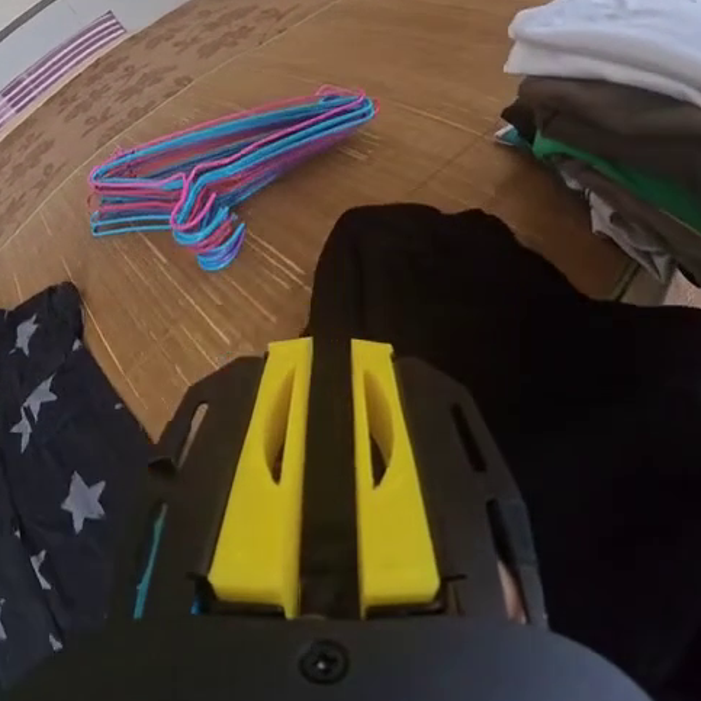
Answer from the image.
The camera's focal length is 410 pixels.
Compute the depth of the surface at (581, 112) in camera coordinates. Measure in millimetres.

257 mm

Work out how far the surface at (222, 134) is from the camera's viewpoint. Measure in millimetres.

512 mm

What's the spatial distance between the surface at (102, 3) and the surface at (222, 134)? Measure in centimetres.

139.7 cm

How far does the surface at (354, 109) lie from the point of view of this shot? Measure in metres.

0.474 m

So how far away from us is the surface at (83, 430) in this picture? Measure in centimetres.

41.7 cm

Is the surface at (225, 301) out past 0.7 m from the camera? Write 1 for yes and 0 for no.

0

